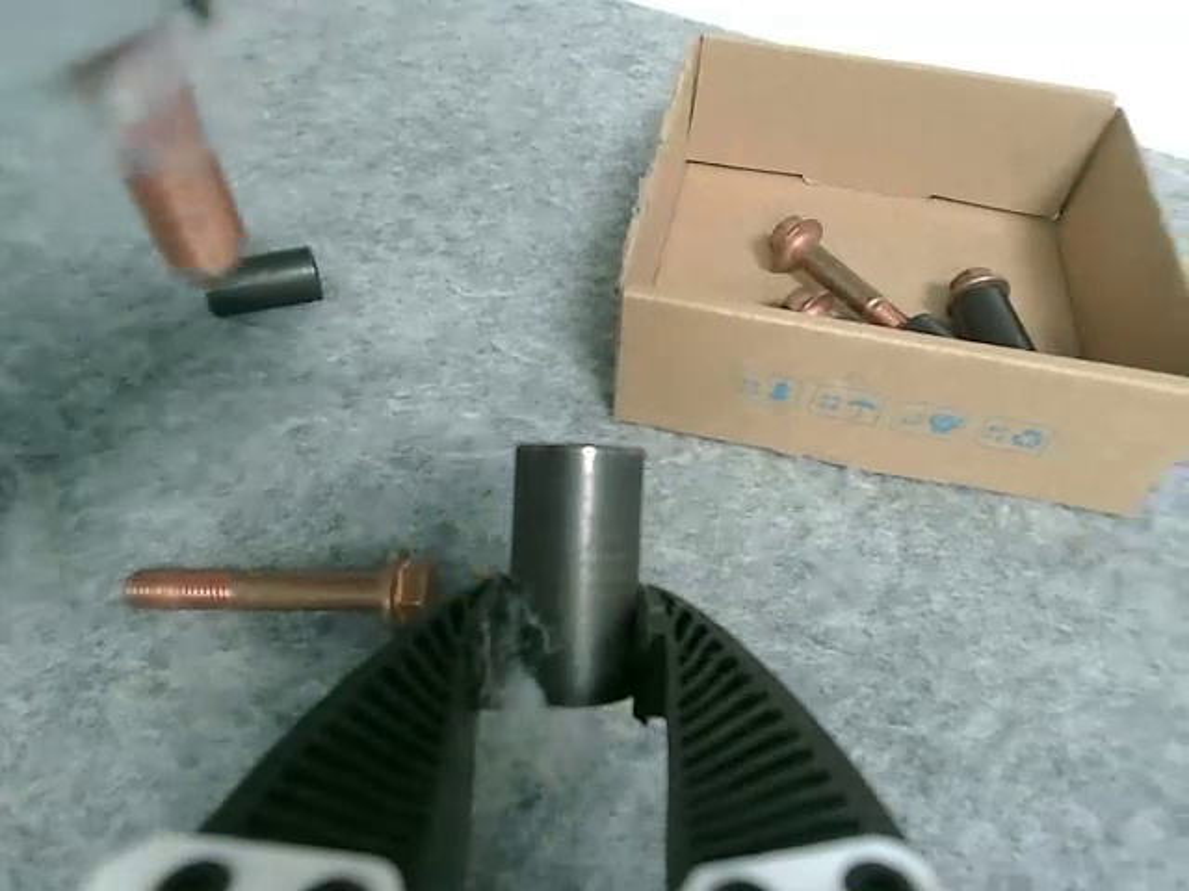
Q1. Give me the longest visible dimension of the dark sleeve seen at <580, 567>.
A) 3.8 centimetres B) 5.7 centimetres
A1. A)

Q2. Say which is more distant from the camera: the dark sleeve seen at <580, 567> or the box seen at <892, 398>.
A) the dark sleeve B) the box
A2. B)

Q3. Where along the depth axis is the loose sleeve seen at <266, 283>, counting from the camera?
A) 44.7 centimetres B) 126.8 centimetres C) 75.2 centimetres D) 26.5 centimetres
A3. D)

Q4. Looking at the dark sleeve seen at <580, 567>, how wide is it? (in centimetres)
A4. 2.0 centimetres

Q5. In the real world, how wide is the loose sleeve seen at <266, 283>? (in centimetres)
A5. 1.8 centimetres

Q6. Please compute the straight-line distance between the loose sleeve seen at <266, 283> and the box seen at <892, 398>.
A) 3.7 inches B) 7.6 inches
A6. B)

